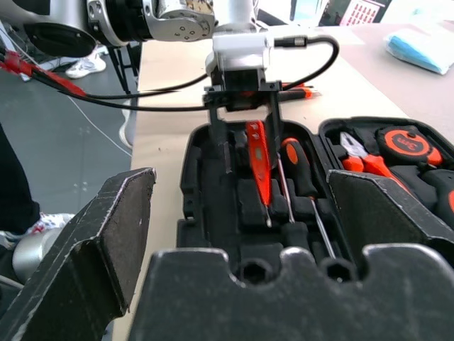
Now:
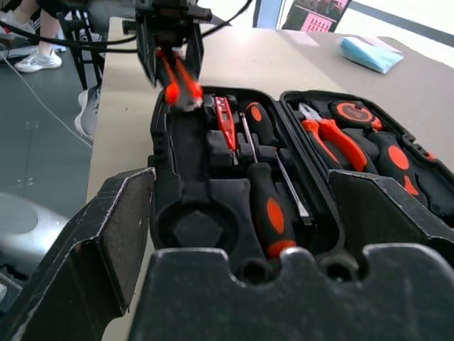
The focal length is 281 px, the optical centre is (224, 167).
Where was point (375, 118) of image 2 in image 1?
[433, 150]
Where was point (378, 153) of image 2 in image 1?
[436, 200]
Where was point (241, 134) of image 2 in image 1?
[275, 182]
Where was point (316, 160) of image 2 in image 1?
hidden
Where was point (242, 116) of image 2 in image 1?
[278, 158]
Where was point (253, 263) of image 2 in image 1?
on the gripper
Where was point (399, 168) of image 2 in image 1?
out of view
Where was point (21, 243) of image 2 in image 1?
hidden
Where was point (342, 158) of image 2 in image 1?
hidden
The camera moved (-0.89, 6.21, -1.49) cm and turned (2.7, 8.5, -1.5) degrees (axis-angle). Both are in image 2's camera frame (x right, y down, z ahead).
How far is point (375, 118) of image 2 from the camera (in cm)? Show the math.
Match in image 1: (433, 150)
Lens distortion: small
Corrected for the turn = (433, 150) rotated by (-2.7, -8.5, 1.5) degrees = (374, 169)
Shift in y = 169 − 118 = 51 px
Pixels from centre = 169 − 167 = 2 px
Depth = (focal length × move down − pixels from centre × move ahead) ÷ shift = (281 × 6.21 − 2 × (-1.49)) ÷ 51 = (1745.01 − (-2.98)) ÷ 51 = 1747.99 ÷ 51 = 34.3 cm
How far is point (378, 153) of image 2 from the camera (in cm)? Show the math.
Match in image 1: (436, 200)
Lens distortion: small
Corrected for the turn = (436, 200) rotated by (-2.7, -8.5, 1.5) degrees = (377, 214)
Shift in y = 214 − 153 = 61 px
Pixels from centre = 214 − 167 = 47 px
Depth = (focal length × move down − pixels from centre × move ahead) ÷ shift = (281 × 6.21 − 47 × (-1.49)) ÷ 61 = (1745.01 − (-70.03)) ÷ 61 = 1815.04 ÷ 61 = 29.8 cm
